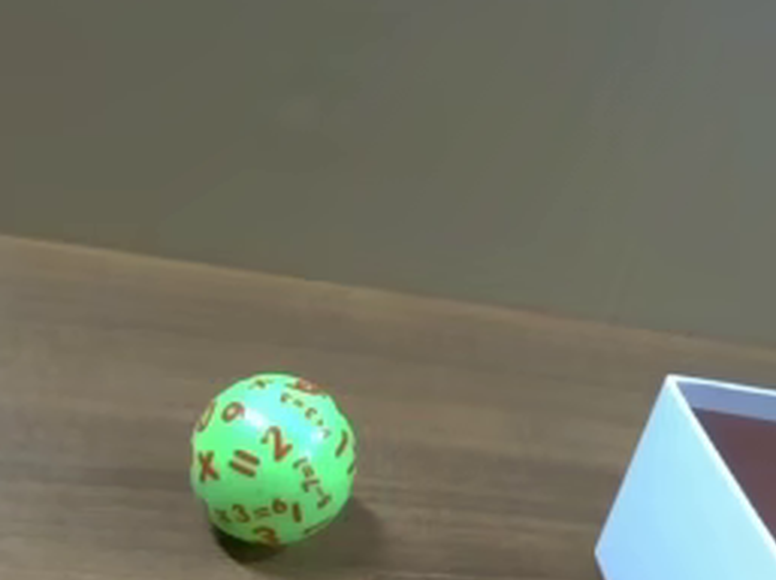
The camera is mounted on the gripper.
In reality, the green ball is 5.9 cm wide.
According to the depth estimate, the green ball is 35.2 cm from the camera.
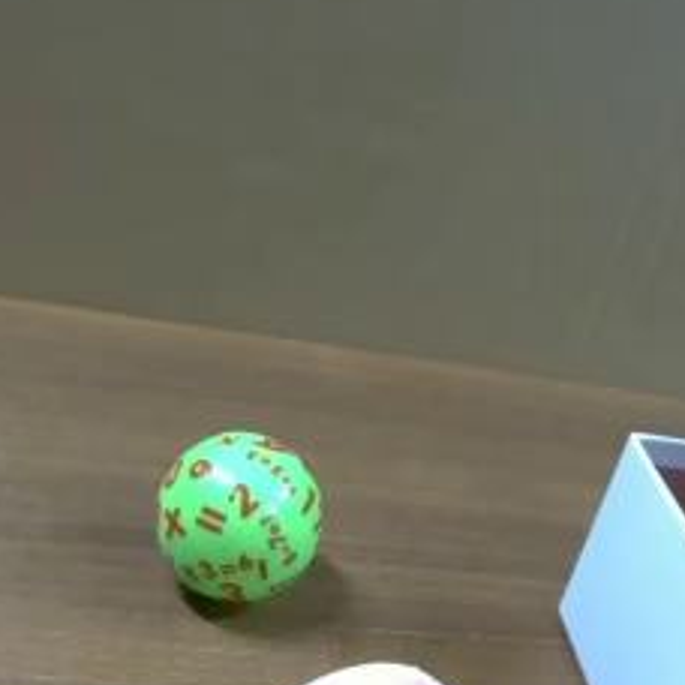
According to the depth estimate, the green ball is 35.2 cm from the camera.
